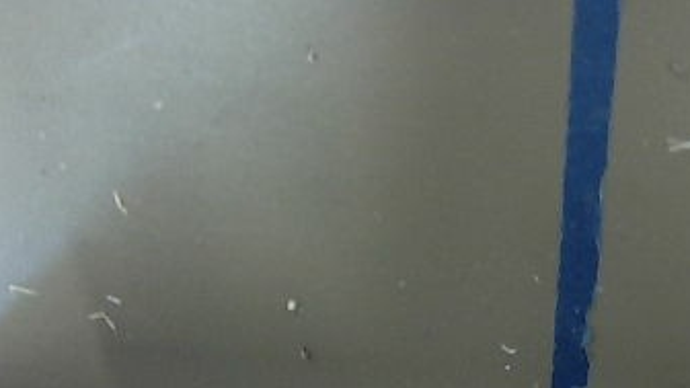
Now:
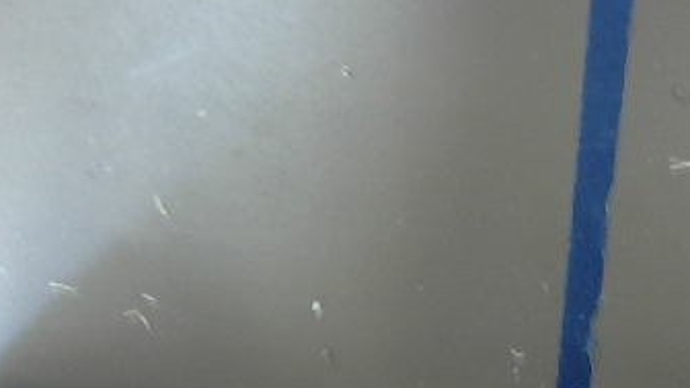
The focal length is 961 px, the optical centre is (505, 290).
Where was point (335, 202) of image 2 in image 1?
[307, 195]
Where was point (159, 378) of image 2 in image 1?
[131, 384]
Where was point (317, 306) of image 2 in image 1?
[292, 305]
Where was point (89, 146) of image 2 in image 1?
[40, 142]
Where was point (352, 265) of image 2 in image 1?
[328, 262]
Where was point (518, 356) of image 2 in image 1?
[509, 352]
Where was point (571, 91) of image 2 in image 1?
[557, 69]
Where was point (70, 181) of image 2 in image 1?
[23, 180]
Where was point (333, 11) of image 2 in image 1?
out of view
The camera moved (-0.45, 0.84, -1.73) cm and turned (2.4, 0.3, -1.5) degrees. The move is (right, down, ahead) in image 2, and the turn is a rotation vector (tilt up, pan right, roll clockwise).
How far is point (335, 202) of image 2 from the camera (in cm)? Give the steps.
Same point in image 1: (307, 195)
Lens distortion: small
Corrected for the turn = (307, 195) rotated by (-2.4, -0.3, 1.5) degrees = (304, 230)
Disparity in x = 304 - 335 = -31 px
Pixels from centre = 304 - 505 = -201 px
Depth = (focal length * move right - pixels from centre * move ahead) / disparity = (961 * (-0.45) - (-201) * (-1.73)) / (-31) = (-432.45 - 347.73) / (-31) = -780.18 / (-31) = 25.2 cm
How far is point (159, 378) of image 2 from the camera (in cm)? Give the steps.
Same point in image 1: (131, 384)
Lens distortion: small
Corrected for the turn = (131, 384) rotated by (-2.4, -0.3, 1.5) degrees = (121, 415)
Disparity in x = 121 - 159 = -38 px
Pixels from centre = 121 - 505 = -384 px
Depth = (focal length * move right - pixels from centre * move ahead) / disparity = (961 * (-0.45) - (-384) * (-1.73)) / (-38) = (-432.45 - 664.32) / (-38) = -1096.77 / (-38) = 28.9 cm
